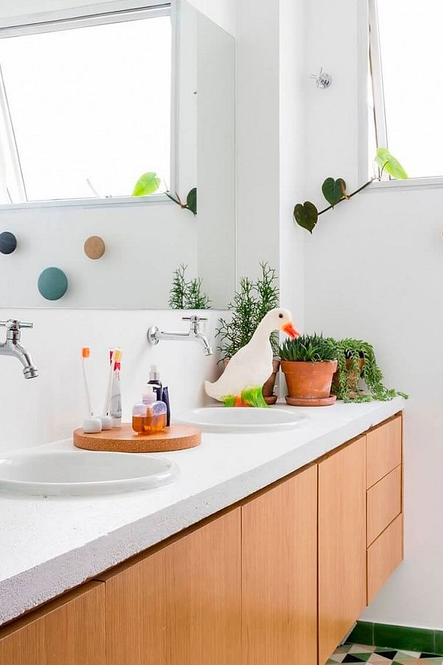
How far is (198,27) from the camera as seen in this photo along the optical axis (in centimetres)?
277

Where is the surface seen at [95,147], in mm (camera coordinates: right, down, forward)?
(-333, -490, 2226)

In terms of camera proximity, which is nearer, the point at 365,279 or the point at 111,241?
the point at 111,241

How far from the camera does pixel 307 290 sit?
11.0ft

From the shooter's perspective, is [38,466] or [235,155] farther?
[235,155]

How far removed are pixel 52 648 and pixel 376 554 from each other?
1923mm

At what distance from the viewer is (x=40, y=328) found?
6.51ft

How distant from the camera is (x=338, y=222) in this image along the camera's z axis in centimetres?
327

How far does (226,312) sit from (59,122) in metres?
1.06

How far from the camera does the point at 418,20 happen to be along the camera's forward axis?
3.25 metres

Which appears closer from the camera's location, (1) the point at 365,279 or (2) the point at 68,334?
(2) the point at 68,334

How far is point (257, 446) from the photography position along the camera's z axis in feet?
6.37

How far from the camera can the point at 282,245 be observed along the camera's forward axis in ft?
10.2

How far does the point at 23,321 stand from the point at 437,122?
201 centimetres

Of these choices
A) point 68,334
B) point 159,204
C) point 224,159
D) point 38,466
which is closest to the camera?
point 38,466

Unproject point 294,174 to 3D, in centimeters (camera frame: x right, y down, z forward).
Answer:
(28, -60, 322)

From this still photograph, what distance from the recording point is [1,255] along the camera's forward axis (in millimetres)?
1856

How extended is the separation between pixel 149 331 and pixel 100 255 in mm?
323

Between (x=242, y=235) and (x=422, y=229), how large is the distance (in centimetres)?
67

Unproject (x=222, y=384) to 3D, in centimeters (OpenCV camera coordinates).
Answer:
(0, 17, 275)

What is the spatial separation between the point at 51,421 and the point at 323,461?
2.29 feet

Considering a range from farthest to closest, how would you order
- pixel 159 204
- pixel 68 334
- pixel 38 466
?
pixel 159 204 → pixel 68 334 → pixel 38 466

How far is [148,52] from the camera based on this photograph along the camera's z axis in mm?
2467
